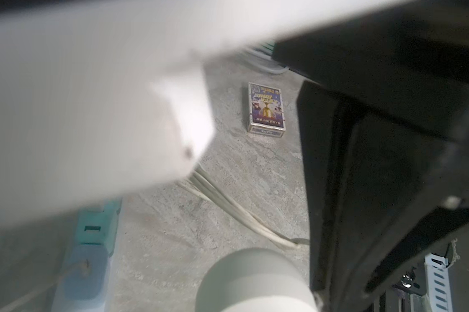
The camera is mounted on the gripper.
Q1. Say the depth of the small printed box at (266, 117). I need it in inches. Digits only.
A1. 17.6

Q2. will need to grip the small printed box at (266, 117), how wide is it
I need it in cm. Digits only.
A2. 5.7

